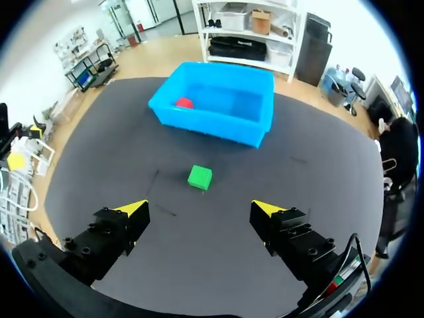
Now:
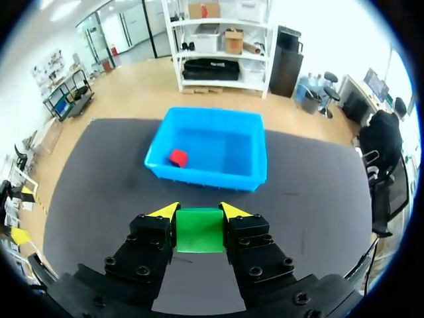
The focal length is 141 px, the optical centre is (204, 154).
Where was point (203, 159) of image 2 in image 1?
[210, 110]
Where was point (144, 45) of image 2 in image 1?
[171, 22]
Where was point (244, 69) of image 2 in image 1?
[270, 51]
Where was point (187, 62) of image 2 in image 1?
[213, 39]
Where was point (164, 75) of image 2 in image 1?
[190, 50]
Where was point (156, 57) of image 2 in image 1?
[183, 33]
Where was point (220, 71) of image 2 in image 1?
[247, 50]
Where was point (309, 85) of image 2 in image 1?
[336, 77]
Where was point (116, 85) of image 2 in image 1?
[142, 58]
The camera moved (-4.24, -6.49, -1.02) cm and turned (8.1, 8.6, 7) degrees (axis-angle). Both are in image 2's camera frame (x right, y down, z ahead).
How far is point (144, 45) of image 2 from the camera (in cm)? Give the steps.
Match in image 1: (171, 22)
Lens distortion: too large to triangulate
Depth by eye ≈ 253.2 cm
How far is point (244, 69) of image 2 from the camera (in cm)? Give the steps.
Match in image 1: (270, 51)
Lens distortion: too large to triangulate
Depth by eye ≈ 138.0 cm
